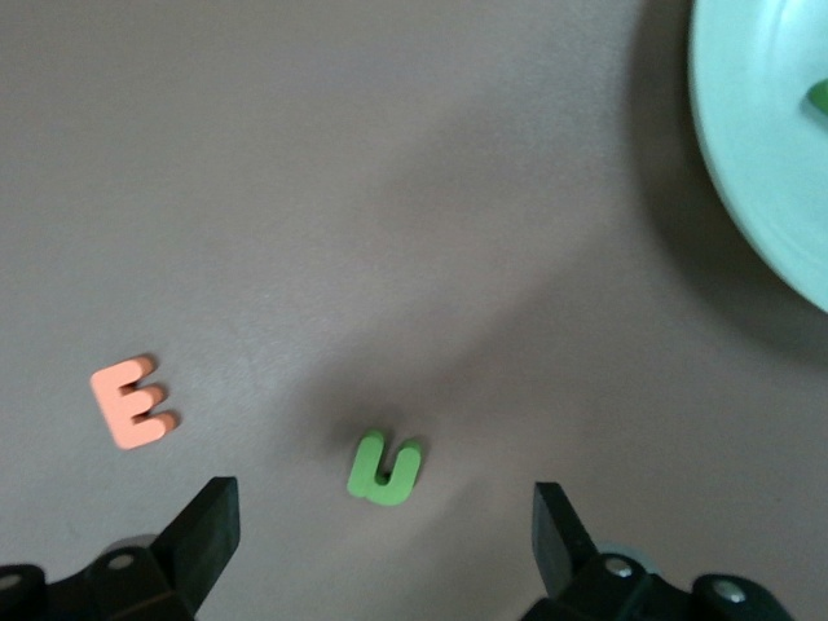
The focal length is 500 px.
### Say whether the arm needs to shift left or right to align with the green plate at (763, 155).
Right

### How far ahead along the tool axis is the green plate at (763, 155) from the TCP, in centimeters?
1.6 cm

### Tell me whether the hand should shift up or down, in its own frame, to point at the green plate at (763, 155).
Up

